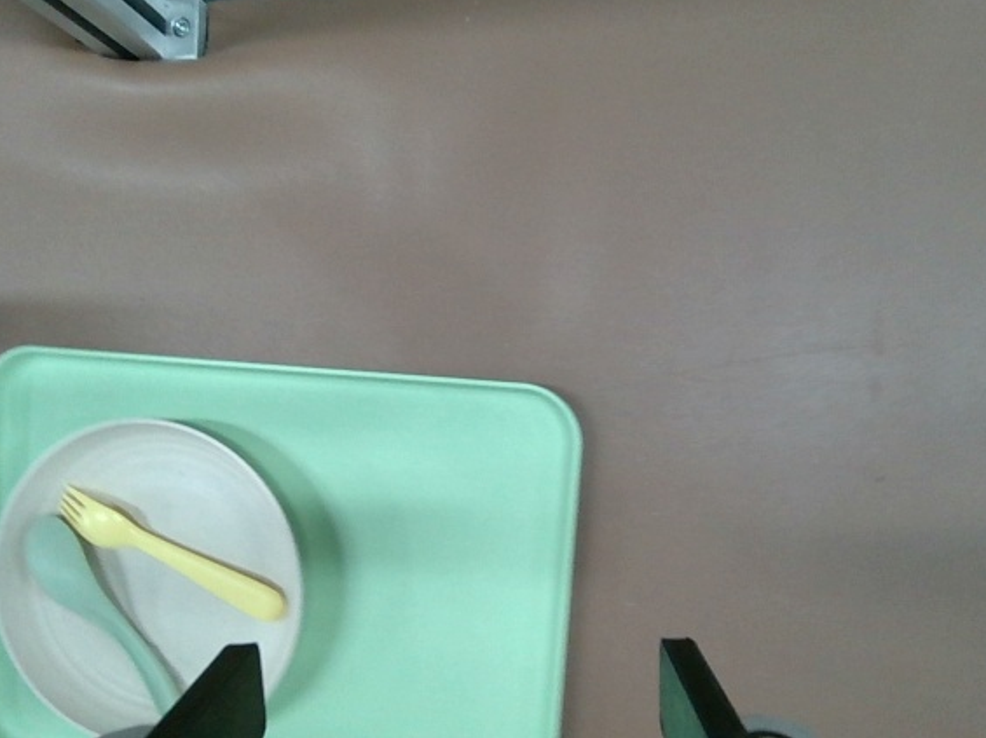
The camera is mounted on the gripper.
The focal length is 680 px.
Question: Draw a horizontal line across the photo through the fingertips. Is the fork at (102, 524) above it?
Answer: yes

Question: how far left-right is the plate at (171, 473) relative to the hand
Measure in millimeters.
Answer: left 193 mm

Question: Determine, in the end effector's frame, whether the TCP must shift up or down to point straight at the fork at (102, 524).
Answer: down

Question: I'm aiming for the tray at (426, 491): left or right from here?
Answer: left

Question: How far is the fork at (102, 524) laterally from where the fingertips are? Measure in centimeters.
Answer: left 23.2 cm

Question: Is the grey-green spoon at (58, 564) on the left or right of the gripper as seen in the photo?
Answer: left

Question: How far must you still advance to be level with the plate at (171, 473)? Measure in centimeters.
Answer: 25.3 cm

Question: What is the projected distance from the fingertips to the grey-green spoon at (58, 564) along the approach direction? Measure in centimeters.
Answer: 23.2 cm

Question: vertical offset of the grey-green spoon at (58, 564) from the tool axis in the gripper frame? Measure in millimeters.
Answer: down 62 mm

